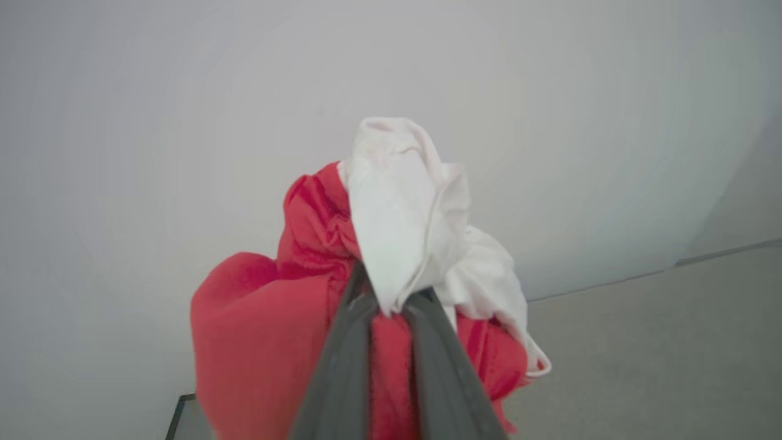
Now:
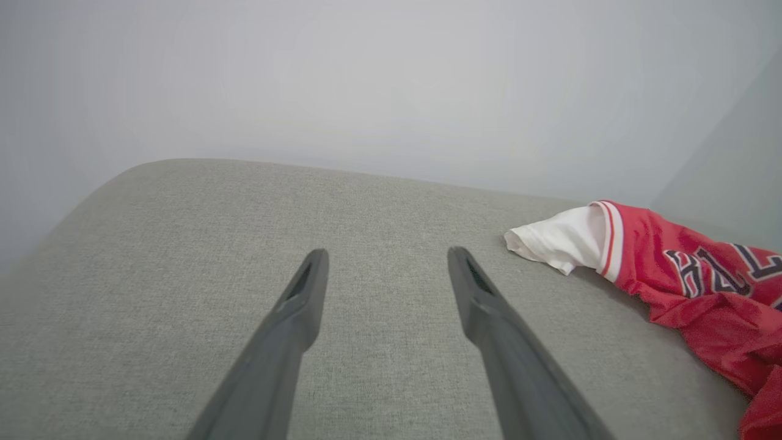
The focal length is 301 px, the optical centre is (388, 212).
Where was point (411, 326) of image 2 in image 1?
out of view
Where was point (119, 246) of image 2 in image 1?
out of view
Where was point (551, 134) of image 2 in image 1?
[609, 246]
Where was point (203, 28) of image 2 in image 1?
[275, 239]
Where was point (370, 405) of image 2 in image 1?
out of view
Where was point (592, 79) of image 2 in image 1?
[644, 197]
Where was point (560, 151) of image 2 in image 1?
[622, 255]
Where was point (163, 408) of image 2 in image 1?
out of view
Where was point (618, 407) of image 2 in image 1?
out of view
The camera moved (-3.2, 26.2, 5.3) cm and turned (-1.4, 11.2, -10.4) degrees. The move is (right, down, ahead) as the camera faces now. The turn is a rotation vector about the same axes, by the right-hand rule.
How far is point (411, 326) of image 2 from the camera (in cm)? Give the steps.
In image 1: out of view, so can't triangulate
Estimated depth ≈ 23.2 cm
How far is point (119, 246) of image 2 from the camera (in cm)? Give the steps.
In image 1: out of view, so can't triangulate
Estimated depth ≈ 25.9 cm
